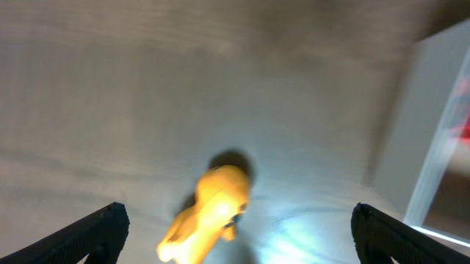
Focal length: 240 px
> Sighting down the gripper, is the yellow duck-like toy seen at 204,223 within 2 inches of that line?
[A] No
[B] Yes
A
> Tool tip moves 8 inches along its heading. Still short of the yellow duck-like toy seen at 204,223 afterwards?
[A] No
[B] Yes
A
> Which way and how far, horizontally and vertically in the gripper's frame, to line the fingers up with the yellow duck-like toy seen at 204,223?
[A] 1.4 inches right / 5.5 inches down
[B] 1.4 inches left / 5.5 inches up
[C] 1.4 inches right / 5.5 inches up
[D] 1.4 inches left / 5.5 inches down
D
